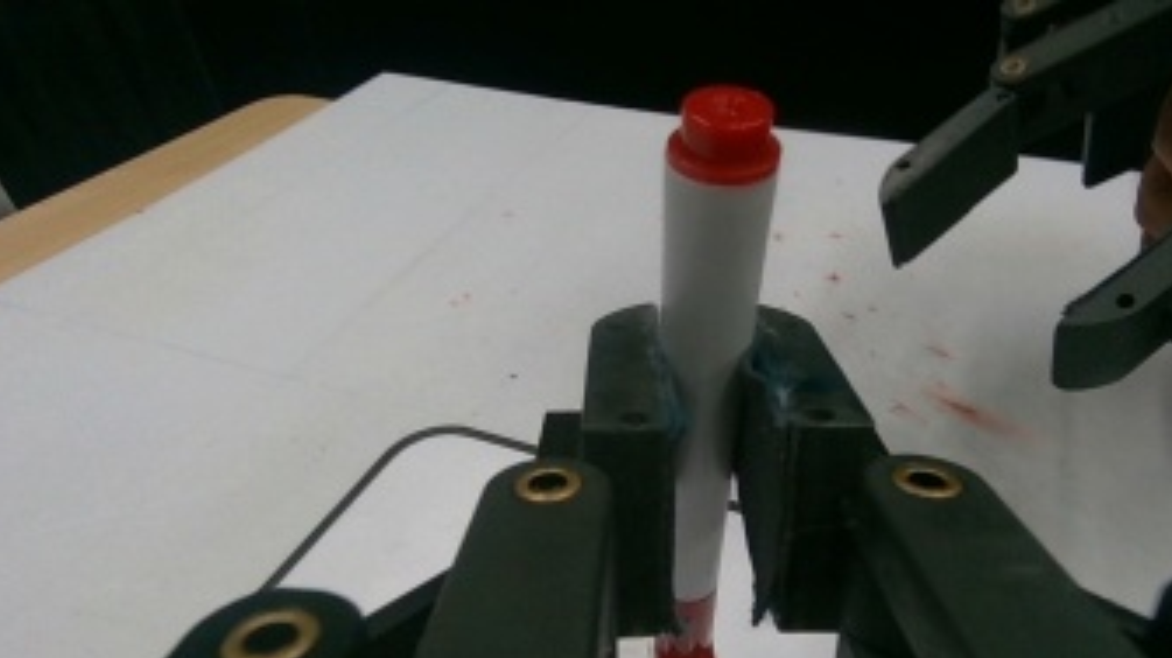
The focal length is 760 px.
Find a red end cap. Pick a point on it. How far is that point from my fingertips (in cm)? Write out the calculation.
Where the fingertips would meet: at (688, 387), depth ≈ 10.8 cm
Red end cap: at (722, 148), depth ≈ 8.1 cm
Ahead = object depth - fingertip depth = 8.1 - 10.8 = -2.7 cm
Right of the fingertips ≈ 0.2 cm
Down from the fingertips ≈ -2.4 cm
Straight-line distance = √(ahead² + right² + down²) = √((-2.7)² + 0.2² + (-2.4)²) = 3.6 cm
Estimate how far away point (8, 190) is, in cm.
144.9
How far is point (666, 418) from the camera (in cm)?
8.4
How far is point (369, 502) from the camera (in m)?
0.219
